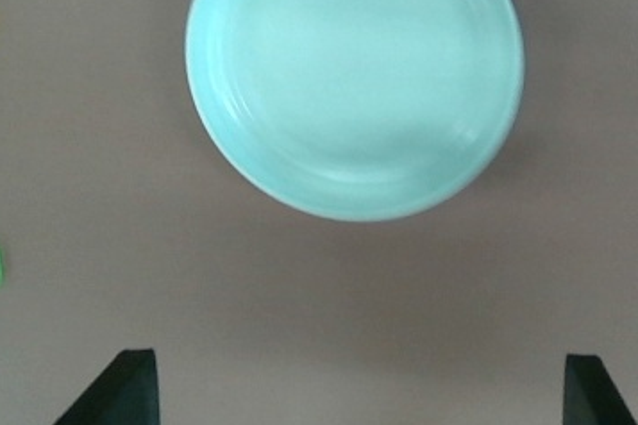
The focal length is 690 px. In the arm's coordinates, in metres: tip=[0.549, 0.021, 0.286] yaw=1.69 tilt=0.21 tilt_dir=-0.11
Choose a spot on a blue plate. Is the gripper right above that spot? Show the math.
Blue plate: pixel (356, 50)
Where the gripper would land: (412, 77)
Error right in the image ≈ -0.033 m
Error up in the image ≈ 0.017 m
Image right, in the arm's axes = (cos(yaw), sin(yaw)) = (cos(1.69), sin(1.69)) = (-0.119, 0.993)
Image up, in the arm's axes = (-sin(yaw), cos(yaw)) = (-0.993, -0.119)
Move = error right × image right + error up × image up = -0.033 × (-0.119, 0.993) + 0.017 × (-0.993, -0.119) = (-0.013, -0.035) m
New position = tip + move = (0.549, 0.021) + (-0.013, -0.035) = (0.536, -0.014) m
Length of the move = √((-0.013)² + (-0.035)²) = 0.037 m
Lined up (within 0.02 m)? 0.037 ≥ 0.02, so no
